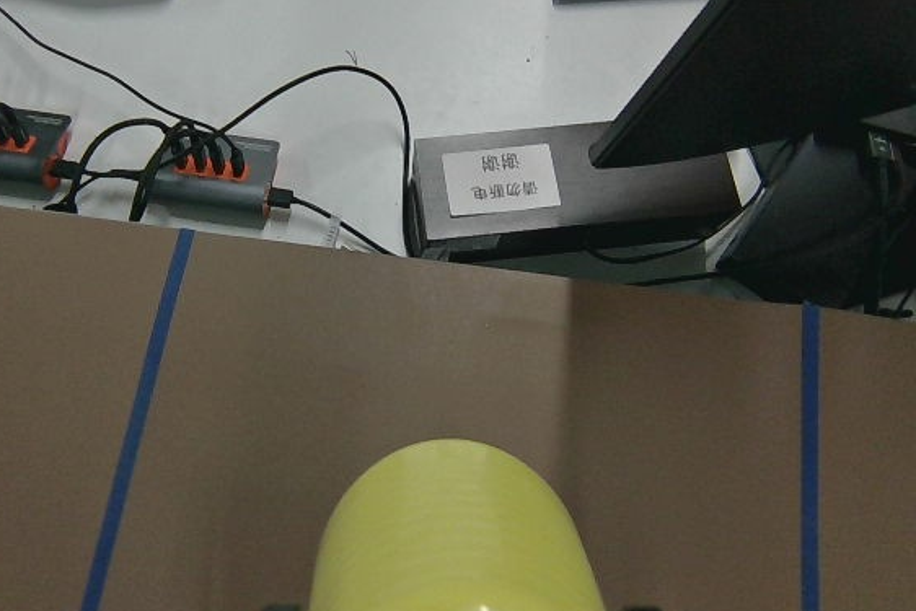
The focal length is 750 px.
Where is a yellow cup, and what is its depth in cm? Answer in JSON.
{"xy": [447, 533], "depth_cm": 15.4}
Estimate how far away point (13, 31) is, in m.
0.66
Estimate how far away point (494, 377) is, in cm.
45.9
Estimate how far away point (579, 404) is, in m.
0.45
